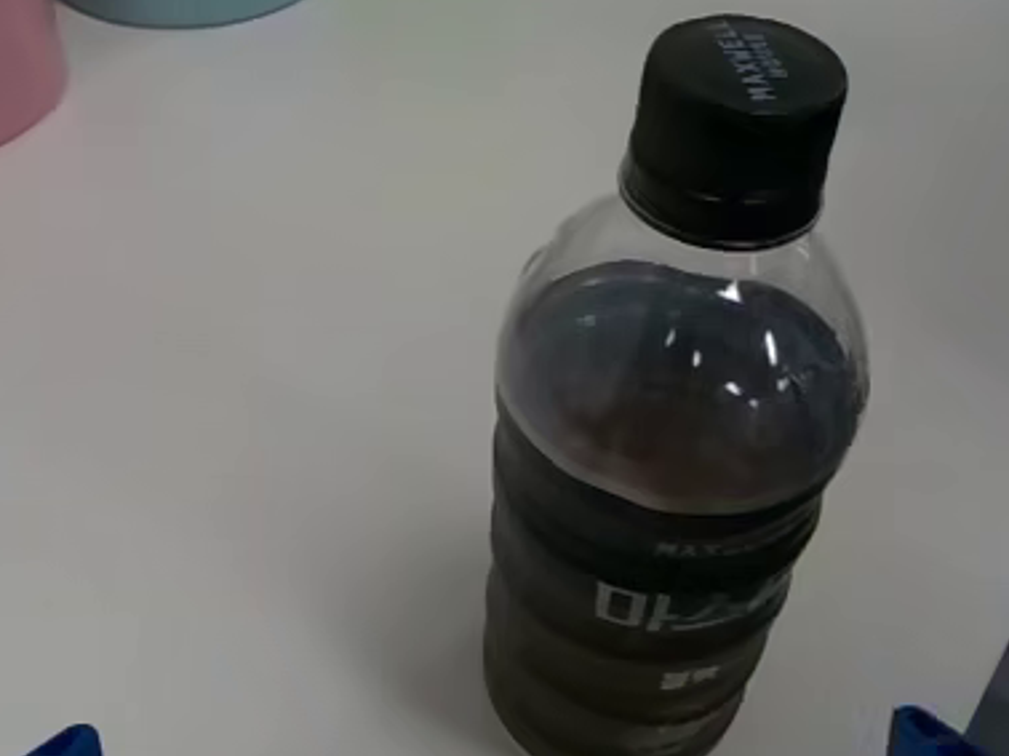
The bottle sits 6.9in from the camera.
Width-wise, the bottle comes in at 2.6in.
